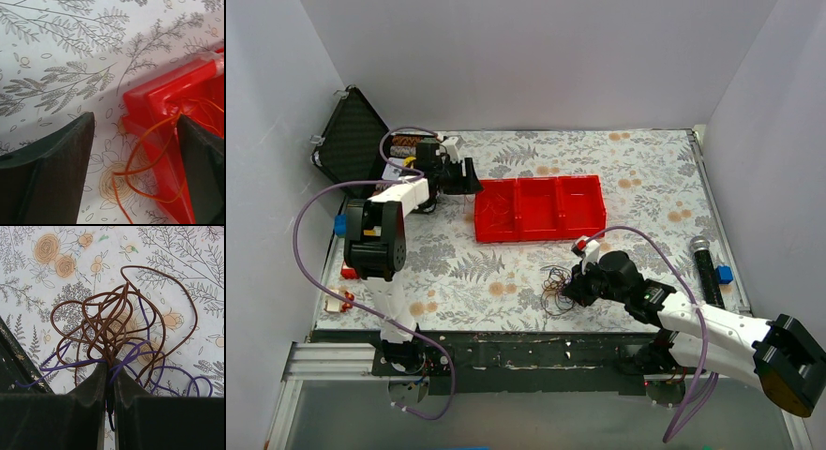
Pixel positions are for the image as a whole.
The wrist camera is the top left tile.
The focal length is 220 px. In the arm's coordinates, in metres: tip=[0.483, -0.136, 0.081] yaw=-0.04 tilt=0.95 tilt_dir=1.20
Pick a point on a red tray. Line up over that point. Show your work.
Red tray: at (197, 65)
Going straight down, the gripper lands at: (135, 118)
Offset right in the picture ≈ 0.040 m
Offset up in the picture ≈ 0.037 m
Picture right, in the arm's axes = (cos(yaw), sin(yaw)) = (cos(-0.04), sin(-0.04)) = (0.999, -0.040)
Picture up, in the arm's axes = (-sin(yaw), cos(yaw)) = (0.040, 0.999)
Move = offset right × picture right + offset up × picture up = 0.040 × (0.999, -0.040) + 0.037 × (0.040, 0.999) = (0.041, 0.035) m
New position = tip + move = (0.483, -0.136) + (0.041, 0.035) = (0.524, -0.101) m
Length of the move = √(0.041² + 0.035²) = 0.054 m
Lined up to begin with (within 0.02 m)? 0.054 ≥ 0.02, so no
